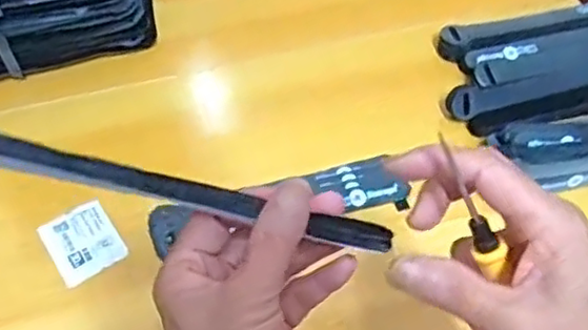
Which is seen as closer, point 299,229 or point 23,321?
point 299,229

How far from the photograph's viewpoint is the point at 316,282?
0.30m

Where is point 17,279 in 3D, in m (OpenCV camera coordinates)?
(-0.202, 0.083, 0.482)

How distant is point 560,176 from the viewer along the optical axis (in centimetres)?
51.3

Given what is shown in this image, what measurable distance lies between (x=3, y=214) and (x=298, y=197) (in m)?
0.33

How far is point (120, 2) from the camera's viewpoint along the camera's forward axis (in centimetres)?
55.3

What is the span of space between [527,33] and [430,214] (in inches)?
14.12

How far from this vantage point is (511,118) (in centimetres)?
57.5

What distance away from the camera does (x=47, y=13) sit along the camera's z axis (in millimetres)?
541

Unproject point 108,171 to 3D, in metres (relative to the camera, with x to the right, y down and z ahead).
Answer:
(-0.080, 0.003, 0.286)

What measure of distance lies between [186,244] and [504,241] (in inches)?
5.50

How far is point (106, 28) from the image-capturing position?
0.57 metres

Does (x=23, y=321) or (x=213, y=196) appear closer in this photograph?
(x=213, y=196)

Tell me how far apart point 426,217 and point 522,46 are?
348mm

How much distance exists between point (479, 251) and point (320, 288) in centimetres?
7.2

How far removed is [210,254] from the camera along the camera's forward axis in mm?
298

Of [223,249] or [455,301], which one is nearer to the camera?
[455,301]

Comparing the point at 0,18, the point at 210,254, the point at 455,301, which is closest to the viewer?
the point at 455,301

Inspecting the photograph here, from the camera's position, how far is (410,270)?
270mm

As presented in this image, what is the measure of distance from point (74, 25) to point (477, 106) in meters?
0.34

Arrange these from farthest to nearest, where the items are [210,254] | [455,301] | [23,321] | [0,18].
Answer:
[0,18] → [23,321] → [210,254] → [455,301]

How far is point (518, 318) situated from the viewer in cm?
25.5

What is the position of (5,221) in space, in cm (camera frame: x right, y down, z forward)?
(-22.2, 4.3, 51.0)
